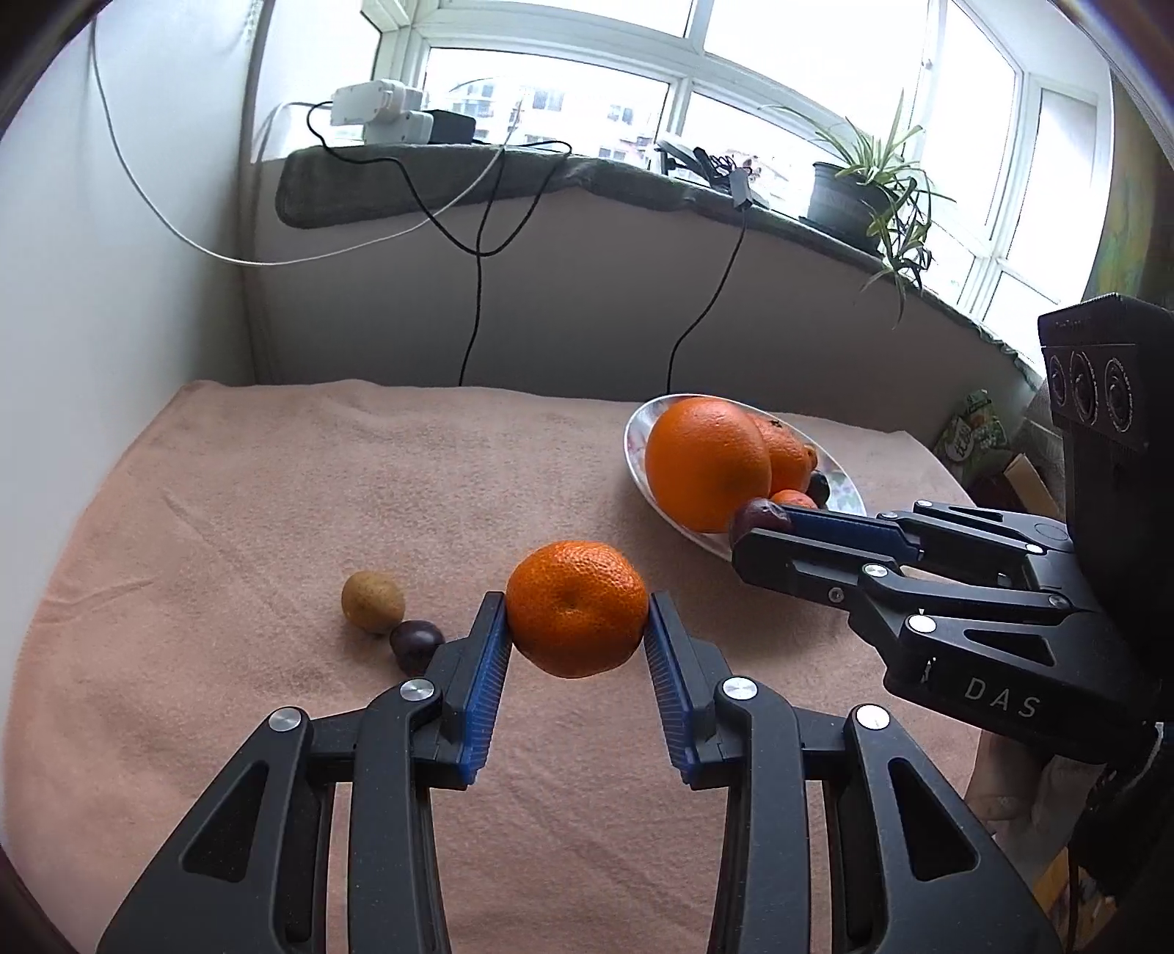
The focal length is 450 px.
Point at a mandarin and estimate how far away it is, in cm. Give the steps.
Position in the image: (578, 617)
Opposite edges: (506, 610), (648, 610)
Size in the image = 648 − 506 = 142 px
Physical size ≈ 3.5 cm
Distance from the camera = focal length × physical size ÷ size in the image = 450 × 3.5 ÷ 142 = 11.1 cm
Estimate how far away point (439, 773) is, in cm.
6.4
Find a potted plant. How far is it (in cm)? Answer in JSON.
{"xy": [872, 184], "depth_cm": 38.4}
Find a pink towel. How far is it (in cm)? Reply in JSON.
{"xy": [329, 499], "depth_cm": 23.3}
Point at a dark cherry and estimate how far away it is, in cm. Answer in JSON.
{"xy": [414, 643], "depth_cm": 16.8}
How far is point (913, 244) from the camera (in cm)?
34.5
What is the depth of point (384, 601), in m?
0.18
